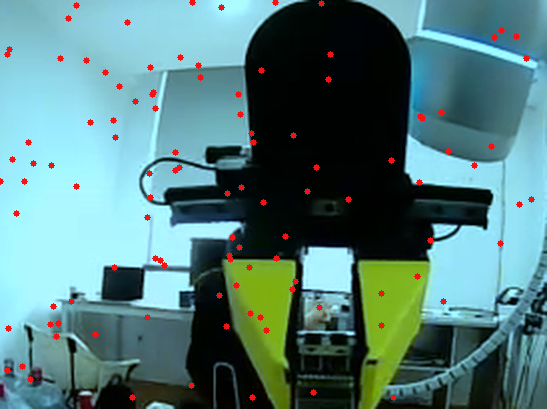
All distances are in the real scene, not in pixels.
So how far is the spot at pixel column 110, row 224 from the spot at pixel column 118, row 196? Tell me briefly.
Close to 0.24 m.
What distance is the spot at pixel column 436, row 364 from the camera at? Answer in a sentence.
It's 2.37 m away.
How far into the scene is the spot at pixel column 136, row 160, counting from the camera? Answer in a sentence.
Its depth is about 3.35 m.
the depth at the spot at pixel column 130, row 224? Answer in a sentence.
Its depth is about 3.27 m.
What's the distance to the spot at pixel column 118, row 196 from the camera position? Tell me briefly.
Estimated at 3.33 m.
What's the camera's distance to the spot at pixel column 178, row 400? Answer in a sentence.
It's 2.75 m away.
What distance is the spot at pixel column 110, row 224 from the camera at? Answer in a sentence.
Its depth is about 3.26 m.
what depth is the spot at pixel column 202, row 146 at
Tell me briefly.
Close to 3.27 m.
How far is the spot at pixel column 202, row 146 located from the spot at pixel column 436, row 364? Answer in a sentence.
It comes to 2.33 m.
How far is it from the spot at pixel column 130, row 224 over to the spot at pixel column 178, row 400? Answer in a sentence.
That's roughly 1.43 m.
